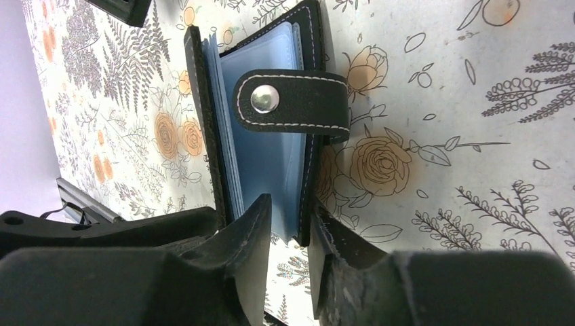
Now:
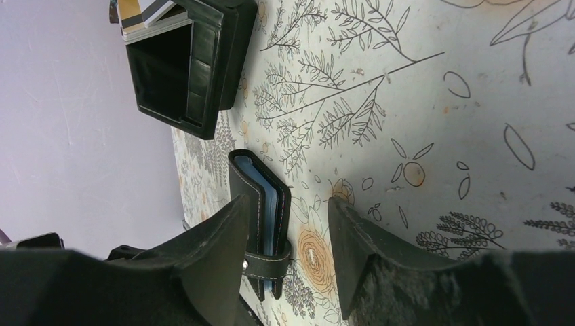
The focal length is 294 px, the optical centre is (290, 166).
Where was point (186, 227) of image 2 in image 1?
[63, 186]
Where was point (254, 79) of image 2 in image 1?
out of view
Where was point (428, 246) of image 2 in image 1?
[506, 99]
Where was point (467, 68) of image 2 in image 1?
out of view
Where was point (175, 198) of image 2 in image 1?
[45, 150]
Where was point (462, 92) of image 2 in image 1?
out of view
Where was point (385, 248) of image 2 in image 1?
on the gripper
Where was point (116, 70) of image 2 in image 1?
out of view
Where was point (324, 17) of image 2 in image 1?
out of view
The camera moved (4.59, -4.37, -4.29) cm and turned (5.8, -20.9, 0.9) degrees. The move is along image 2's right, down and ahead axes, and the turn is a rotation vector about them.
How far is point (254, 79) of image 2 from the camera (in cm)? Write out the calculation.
Same point in image 1: out of view, so can't triangulate
Estimated depth: about 22.0 cm
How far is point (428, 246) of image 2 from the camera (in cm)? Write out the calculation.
Same point in image 1: (506, 99)
Lens distortion: small
Corrected for the turn = (506, 99) rotated by (-5.8, 20.9, -0.9) degrees = (734, 100)
Disparity in x = 734 - 428 = 306 px
Pixels from centre = 734 - 290 = 444 px
Depth = (focal length * move right - pixels from centre * move ahead) / disparity = (294 * 4.59 - 444 * (-4.29)) / 306 = (1349.46 - (-1904.76)) / 306 = 3254.22 / 306 = 10.6 cm
